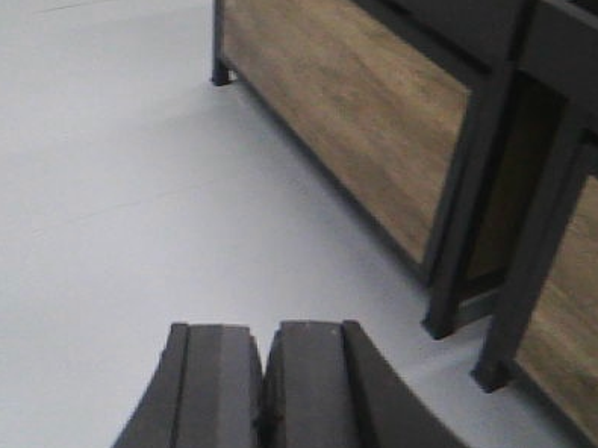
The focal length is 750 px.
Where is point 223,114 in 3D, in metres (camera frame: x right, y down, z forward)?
(-0.204, -0.295, 1.984)

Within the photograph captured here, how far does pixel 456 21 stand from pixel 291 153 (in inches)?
33.95

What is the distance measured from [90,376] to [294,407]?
1.285m

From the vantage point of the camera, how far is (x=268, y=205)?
1710mm

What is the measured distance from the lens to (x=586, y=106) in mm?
908

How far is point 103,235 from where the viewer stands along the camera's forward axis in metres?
1.581

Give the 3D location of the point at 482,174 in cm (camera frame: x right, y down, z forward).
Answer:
(28.9, -7.8, 119.5)

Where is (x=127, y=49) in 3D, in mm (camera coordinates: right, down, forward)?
(-518, -530, 2215)

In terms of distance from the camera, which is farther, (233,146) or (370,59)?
(233,146)

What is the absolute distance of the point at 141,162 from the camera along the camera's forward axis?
179.1 cm

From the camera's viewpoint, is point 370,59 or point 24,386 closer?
point 24,386

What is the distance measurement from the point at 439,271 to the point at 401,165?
20.4cm

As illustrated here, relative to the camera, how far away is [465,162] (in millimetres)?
1221

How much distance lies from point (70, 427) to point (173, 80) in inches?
45.01

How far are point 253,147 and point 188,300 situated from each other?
550 millimetres

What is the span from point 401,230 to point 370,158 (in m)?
0.156

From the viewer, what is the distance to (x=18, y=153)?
5.817 ft

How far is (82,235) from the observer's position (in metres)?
1.575

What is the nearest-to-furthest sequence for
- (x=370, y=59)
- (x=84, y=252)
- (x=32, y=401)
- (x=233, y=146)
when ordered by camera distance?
(x=32, y=401)
(x=370, y=59)
(x=84, y=252)
(x=233, y=146)

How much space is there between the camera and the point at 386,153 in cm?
141.8

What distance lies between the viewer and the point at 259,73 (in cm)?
181.8

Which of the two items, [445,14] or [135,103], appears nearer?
[445,14]

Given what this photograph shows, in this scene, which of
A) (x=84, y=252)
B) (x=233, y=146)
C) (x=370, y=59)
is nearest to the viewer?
(x=370, y=59)
